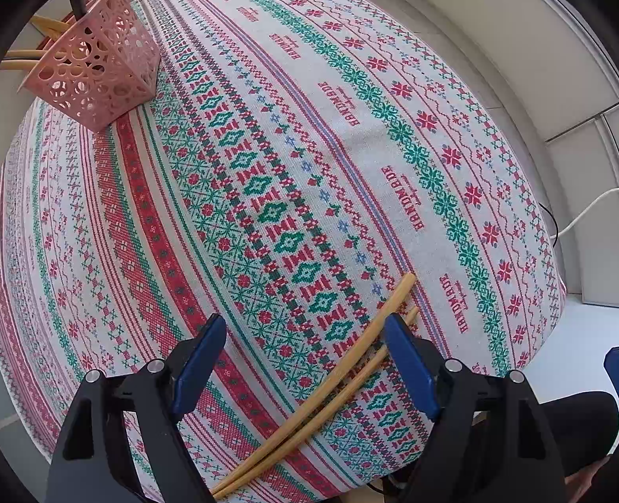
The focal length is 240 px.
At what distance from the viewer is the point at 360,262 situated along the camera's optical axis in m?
0.12

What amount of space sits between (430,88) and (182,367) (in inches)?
8.54

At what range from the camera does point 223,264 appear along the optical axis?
12.3cm

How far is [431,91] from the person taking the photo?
131 millimetres

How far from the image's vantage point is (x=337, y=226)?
0.409 feet

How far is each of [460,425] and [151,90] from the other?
245mm

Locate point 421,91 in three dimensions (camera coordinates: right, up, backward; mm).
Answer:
(79, 113, -131)

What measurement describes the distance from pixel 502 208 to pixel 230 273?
0.18 meters

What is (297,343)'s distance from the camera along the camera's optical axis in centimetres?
12.1

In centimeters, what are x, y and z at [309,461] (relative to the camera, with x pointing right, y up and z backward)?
(0.0, -14.1, -11.7)

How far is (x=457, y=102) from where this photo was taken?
0.430 feet

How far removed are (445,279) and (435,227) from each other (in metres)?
0.03

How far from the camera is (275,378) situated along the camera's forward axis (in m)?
0.12

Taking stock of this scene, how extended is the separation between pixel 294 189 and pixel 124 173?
12.0 centimetres

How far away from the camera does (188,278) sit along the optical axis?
12.2cm

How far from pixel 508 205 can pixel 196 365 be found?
0.21 meters

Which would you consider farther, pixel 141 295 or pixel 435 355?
pixel 141 295

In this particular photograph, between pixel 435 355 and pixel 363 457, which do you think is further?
pixel 363 457

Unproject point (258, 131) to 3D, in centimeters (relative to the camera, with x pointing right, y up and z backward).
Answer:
(-2.9, 7.0, -12.7)

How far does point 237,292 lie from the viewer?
0.402ft
